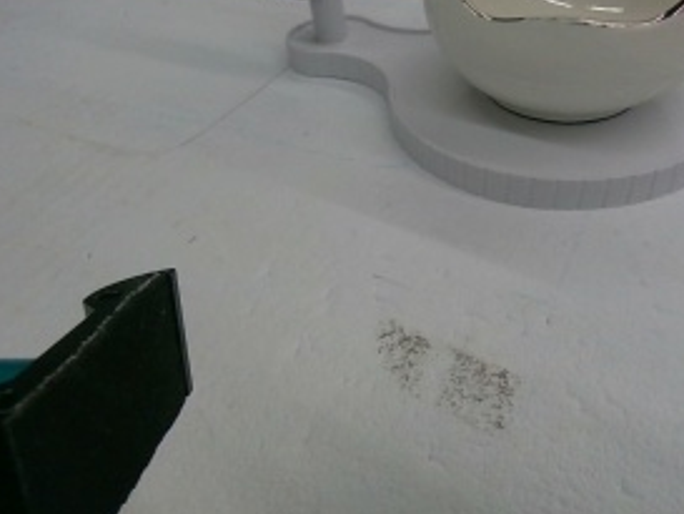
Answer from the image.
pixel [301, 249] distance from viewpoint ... 8.9 in
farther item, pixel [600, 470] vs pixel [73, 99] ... pixel [73, 99]
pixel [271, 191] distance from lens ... 10.1 in
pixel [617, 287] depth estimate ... 7.3 in
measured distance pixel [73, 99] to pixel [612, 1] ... 12.3 in
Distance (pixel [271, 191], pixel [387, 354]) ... 4.3 in
